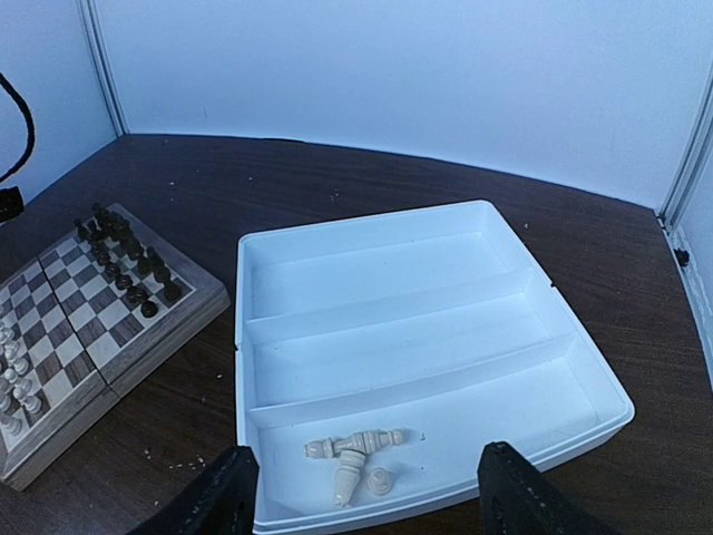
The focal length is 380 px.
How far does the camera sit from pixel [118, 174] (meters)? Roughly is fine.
It's roughly 0.60 m from the lens.
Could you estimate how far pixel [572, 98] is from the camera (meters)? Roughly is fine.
It's 0.45 m away.
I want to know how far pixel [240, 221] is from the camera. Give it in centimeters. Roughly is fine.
45 cm or so.
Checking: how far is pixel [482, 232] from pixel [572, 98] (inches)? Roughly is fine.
My estimate is 10 in.
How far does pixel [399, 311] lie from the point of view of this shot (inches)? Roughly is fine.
About 13 in from the camera.
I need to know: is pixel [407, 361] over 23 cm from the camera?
Yes.
